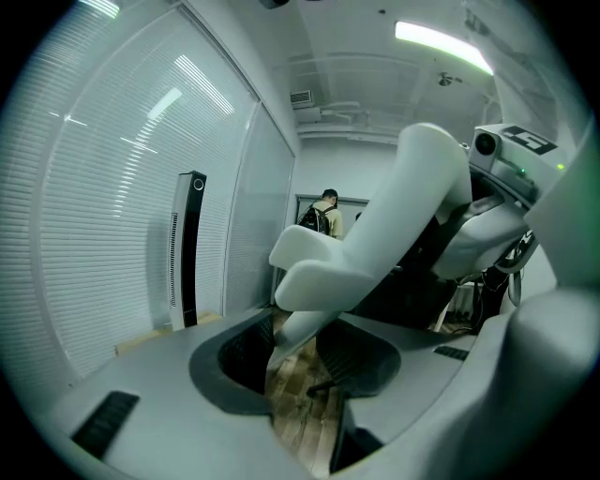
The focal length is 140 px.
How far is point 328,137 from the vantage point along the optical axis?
7.151 ft

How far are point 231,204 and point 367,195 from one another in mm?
2048

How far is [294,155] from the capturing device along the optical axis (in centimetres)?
215.4

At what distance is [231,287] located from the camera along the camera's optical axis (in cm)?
120.9

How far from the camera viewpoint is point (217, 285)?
104.8 cm

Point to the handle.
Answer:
(375, 252)

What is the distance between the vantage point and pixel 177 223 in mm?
464

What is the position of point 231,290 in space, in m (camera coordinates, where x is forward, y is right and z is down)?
(1.208, -0.614, 0.469)

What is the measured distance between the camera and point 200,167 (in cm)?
75.1

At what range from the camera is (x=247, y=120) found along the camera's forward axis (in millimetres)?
1025

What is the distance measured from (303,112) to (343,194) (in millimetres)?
1535

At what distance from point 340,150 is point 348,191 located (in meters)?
0.805

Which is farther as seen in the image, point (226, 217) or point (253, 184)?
point (253, 184)

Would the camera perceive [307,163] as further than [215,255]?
Yes

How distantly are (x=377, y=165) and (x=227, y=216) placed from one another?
7.980 ft

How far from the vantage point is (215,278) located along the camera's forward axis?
101.5cm

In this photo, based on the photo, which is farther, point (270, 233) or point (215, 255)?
point (270, 233)

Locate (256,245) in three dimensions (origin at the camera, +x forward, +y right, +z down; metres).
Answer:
(1.541, -0.454, 0.060)
